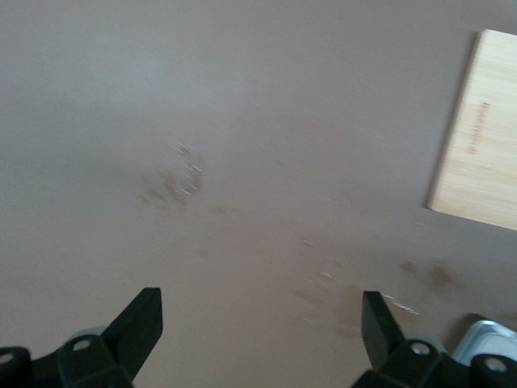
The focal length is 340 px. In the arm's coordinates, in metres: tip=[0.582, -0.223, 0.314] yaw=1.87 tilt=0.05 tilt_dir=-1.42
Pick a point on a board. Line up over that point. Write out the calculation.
Board: pixel (501, 133)
Going straight down, the gripper lands at: (289, 206)
Offset right in the image: about 0.282 m
Offset up in the image: about 0.096 m
Image right, in the arm's axes = (cos(yaw), sin(yaw)) = (cos(1.87), sin(1.87)) = (-0.295, 0.956)
Image up, in the arm's axes = (-sin(yaw), cos(yaw)) = (-0.956, -0.295)
Move = offset right * image right + offset up * image up = 0.282 * (-0.295, 0.956) + 0.096 * (-0.956, -0.295) = (-0.175, 0.241) m
Target = tip + move = (0.582, -0.223) + (-0.175, 0.241) = (0.407, 0.018) m
Distance to move = sqrt((-0.175)^2 + 0.241^2) = 0.298 m
Lined up already (within 0.02 m)? 0.298 >= 0.02, so no
